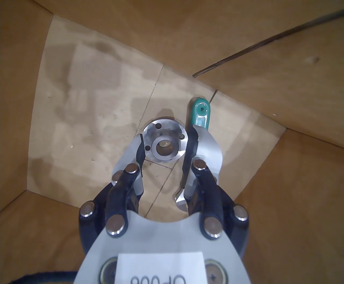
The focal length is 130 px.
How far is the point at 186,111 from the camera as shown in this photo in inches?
5.77

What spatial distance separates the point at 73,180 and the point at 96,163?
0.147 ft

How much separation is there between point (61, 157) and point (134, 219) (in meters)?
0.152

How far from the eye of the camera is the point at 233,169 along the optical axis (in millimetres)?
173

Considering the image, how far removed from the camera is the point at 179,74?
0.134 metres

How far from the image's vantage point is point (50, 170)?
0.162 m

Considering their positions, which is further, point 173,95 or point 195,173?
point 173,95

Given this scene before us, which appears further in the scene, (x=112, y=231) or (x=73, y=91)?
(x=73, y=91)

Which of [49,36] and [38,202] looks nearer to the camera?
[49,36]

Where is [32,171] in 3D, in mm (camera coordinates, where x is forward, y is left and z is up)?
(160, 180, -46)

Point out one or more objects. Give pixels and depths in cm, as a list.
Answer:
- round steel flange (163,143): 14.7 cm
- green-handled wrench (200,114): 13.9 cm

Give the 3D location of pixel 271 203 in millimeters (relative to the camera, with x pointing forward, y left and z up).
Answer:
(144, -124, -79)

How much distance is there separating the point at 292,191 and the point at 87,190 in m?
0.251

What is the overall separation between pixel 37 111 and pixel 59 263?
0.166 metres

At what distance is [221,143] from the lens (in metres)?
0.160

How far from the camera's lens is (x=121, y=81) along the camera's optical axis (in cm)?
13.3

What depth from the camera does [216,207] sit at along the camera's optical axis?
6.4 cm

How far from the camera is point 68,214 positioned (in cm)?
17.0
